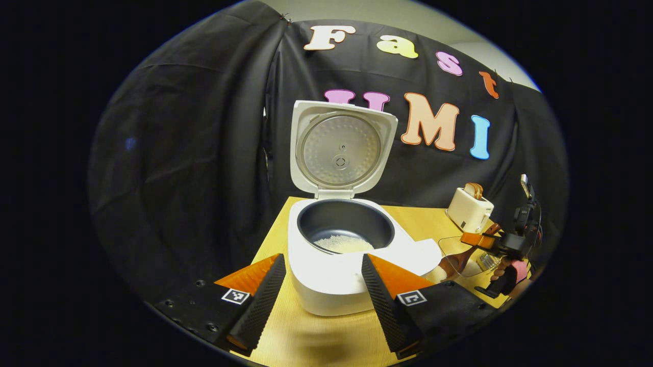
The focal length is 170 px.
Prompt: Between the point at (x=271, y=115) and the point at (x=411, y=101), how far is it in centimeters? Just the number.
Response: 63.8

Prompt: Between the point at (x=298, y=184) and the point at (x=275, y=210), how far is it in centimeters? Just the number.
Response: 49.6

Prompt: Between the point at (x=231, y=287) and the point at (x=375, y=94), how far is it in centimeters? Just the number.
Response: 80.5

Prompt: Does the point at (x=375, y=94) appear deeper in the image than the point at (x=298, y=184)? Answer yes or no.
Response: yes

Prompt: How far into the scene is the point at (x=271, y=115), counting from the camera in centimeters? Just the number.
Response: 63.5

